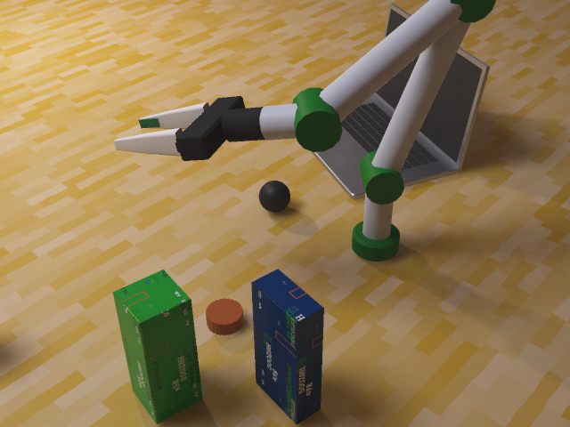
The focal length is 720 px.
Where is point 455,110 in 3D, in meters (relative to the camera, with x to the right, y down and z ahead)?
(0.324, -0.195, 1.360)

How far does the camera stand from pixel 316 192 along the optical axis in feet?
4.390

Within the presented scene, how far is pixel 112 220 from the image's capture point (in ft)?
4.178

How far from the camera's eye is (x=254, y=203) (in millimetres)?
1312

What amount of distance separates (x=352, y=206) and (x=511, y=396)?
0.467m

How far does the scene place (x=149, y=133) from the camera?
0.978 metres

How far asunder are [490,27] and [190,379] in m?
1.455

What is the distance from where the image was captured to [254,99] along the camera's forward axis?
164.1cm

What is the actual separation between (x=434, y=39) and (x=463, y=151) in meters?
0.459

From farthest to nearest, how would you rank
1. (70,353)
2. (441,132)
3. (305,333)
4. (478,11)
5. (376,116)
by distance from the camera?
(376,116) → (441,132) → (70,353) → (478,11) → (305,333)

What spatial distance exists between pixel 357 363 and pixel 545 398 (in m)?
0.252

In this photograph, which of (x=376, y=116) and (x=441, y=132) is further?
(x=376, y=116)

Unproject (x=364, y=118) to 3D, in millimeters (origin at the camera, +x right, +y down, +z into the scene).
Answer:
(171, -204, 1537)

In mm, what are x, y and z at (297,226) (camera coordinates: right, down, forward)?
(21, 23, 1255)

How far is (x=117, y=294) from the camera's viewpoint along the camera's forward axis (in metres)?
0.852

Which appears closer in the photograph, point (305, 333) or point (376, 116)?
point (305, 333)

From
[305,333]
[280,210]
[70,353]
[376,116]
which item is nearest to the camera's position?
[305,333]

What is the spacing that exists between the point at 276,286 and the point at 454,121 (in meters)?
0.664

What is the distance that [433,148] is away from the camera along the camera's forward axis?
4.725 feet

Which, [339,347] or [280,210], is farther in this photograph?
[280,210]

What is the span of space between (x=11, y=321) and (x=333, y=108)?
58.0 cm

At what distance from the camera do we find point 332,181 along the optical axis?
1369 mm

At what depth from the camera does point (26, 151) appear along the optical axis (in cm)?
146.3
